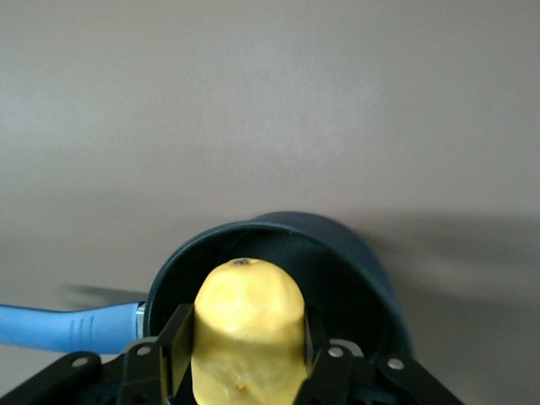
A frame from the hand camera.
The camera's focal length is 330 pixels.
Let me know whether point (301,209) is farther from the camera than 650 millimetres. no
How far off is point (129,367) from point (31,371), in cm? 38.7 centimetres
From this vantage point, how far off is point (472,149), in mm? 222 millimetres
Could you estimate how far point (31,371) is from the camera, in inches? 14.9 inches
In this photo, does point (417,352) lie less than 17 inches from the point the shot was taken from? yes
